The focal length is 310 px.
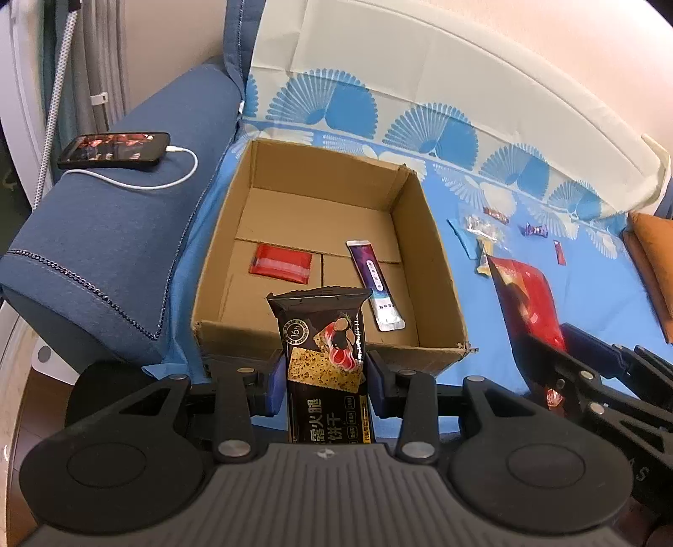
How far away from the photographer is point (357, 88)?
0.646 metres

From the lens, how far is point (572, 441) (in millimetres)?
50

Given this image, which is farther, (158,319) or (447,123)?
(447,123)

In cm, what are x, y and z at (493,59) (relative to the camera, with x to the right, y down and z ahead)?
(42.2, -56.4, 56.5)

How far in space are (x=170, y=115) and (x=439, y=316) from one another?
521 mm

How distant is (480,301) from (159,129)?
0.617 m

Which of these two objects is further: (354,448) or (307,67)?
(307,67)

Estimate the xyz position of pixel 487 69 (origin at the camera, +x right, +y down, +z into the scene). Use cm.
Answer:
(40.6, -54.1, 58.6)

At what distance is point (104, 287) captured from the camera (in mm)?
249

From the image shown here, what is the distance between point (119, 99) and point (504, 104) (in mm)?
1173

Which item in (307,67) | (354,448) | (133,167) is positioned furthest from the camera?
(307,67)

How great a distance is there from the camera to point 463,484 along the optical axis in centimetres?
4.6

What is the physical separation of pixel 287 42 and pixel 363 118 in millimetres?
270

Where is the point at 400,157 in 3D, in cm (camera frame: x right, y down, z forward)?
(18.6, -31.8, 74.8)

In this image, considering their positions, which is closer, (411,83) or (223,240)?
(223,240)

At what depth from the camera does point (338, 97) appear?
0.659 meters

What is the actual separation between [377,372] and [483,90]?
83.1cm

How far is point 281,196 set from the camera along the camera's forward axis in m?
0.532

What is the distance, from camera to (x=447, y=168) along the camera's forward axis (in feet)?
2.530

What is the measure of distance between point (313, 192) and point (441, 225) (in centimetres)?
28.2

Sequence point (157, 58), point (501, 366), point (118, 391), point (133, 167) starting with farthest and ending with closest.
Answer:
point (157, 58) → point (501, 366) → point (133, 167) → point (118, 391)

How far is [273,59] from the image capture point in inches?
22.80

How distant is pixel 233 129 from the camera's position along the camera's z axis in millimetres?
616
